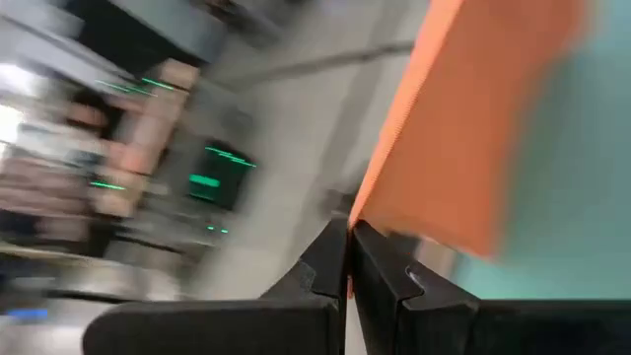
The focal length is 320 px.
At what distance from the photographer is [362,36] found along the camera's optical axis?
2369 mm

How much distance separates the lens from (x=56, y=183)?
2.90 metres

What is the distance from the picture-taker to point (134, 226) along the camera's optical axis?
10.001 feet

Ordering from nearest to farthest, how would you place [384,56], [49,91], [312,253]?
1. [312,253]
2. [384,56]
3. [49,91]

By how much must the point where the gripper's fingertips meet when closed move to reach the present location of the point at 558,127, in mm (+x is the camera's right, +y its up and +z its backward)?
(308, 88, -307)

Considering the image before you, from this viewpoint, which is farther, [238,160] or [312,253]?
[238,160]

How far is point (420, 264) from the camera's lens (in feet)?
0.24

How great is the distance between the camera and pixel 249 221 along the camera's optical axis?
267.7 cm

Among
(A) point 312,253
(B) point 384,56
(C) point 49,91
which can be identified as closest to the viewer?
(A) point 312,253

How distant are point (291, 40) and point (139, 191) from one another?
2.03 meters

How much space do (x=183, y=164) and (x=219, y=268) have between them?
0.96 metres

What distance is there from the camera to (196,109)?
2.84 meters

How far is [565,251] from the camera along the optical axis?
0.37 metres

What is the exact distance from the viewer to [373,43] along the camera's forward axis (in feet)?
7.34

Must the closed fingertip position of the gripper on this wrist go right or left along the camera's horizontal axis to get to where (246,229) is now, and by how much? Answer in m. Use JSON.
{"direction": "left", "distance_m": 0.606}

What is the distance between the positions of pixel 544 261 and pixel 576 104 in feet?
0.69

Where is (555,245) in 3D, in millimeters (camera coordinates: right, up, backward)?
(283, -78, -376)

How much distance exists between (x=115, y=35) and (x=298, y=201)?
2610 millimetres

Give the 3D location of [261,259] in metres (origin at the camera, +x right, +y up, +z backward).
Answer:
(-0.422, -0.599, -2.389)

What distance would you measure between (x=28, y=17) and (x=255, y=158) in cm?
239.2

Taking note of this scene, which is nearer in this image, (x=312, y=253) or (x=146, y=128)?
(x=312, y=253)

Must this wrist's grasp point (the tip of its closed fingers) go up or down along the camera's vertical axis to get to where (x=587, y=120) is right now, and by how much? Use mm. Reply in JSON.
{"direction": "up", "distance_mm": 93}

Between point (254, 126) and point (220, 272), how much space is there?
1.42m

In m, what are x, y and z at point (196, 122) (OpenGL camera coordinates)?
(-1.079, 0.507, -2.829)

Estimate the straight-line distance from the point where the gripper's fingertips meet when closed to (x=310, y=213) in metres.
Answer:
2.06

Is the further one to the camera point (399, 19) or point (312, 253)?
point (399, 19)

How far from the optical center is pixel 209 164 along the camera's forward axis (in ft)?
8.95
